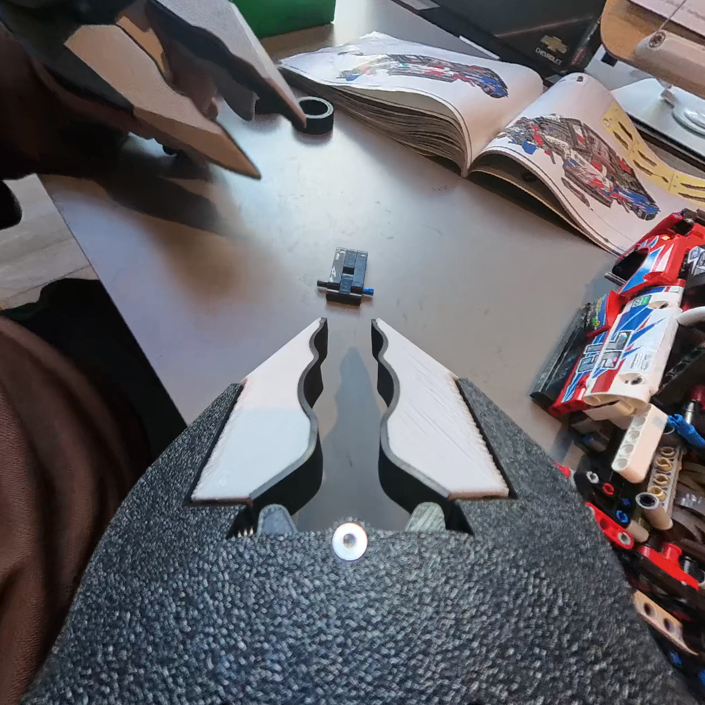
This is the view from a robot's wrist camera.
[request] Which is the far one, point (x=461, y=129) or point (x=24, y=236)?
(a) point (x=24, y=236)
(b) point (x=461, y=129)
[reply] (a) point (x=24, y=236)
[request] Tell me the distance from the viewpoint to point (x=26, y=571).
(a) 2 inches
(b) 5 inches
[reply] (b) 5 inches
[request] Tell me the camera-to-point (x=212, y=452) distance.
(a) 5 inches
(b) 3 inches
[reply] (b) 3 inches
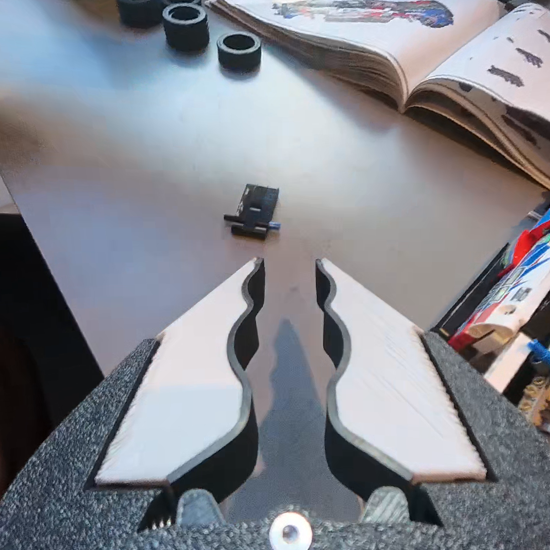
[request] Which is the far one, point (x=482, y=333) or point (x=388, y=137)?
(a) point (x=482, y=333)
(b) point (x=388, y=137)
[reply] (b) point (x=388, y=137)
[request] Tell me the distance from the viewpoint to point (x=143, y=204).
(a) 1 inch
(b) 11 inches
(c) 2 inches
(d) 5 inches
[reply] (b) 11 inches
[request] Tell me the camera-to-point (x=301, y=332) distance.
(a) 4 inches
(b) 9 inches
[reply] (b) 9 inches
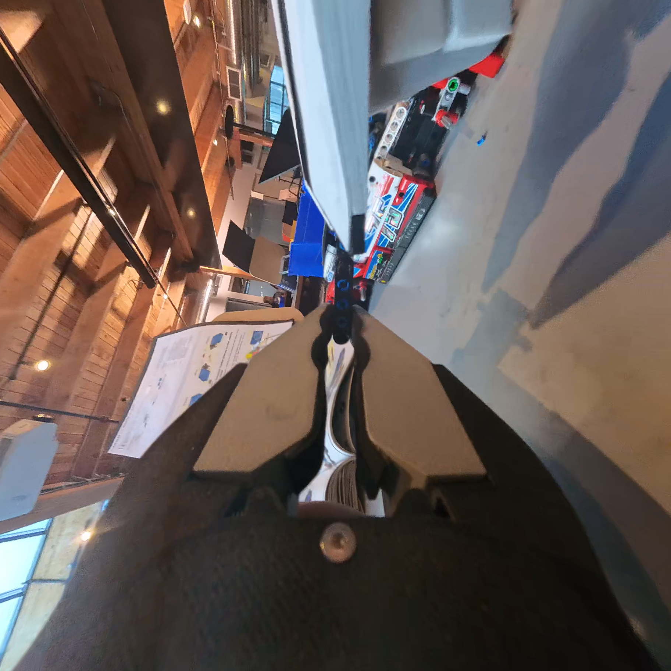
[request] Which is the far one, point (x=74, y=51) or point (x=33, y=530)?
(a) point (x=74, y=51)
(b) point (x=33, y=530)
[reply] (b) point (x=33, y=530)
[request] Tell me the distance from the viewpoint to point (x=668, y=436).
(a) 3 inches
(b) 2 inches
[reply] (a) 3 inches
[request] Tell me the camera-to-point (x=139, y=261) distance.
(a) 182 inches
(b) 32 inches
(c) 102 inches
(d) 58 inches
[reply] (a) 182 inches
